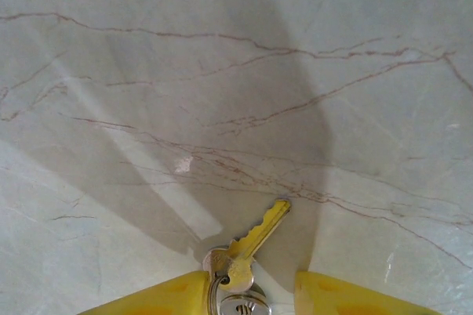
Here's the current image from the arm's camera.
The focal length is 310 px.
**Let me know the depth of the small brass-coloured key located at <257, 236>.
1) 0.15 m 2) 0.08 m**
2) 0.08 m

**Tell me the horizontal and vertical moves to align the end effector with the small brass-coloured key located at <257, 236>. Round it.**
0.00 m to the right; 0.02 m up

